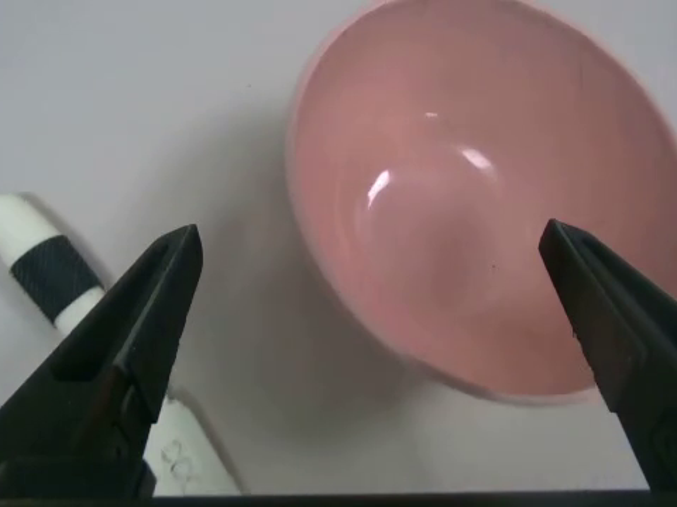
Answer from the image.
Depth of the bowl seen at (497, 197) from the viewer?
The estimated depth of the bowl seen at (497, 197) from the camera is 22 centimetres.
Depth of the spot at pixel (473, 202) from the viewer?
The estimated depth of the spot at pixel (473, 202) from the camera is 22 centimetres.
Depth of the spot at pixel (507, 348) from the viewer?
The estimated depth of the spot at pixel (507, 348) from the camera is 17 centimetres.
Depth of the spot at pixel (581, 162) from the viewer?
The estimated depth of the spot at pixel (581, 162) from the camera is 20 centimetres.
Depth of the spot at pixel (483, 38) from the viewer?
The estimated depth of the spot at pixel (483, 38) from the camera is 18 centimetres.
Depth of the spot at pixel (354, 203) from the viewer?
The estimated depth of the spot at pixel (354, 203) from the camera is 20 centimetres.
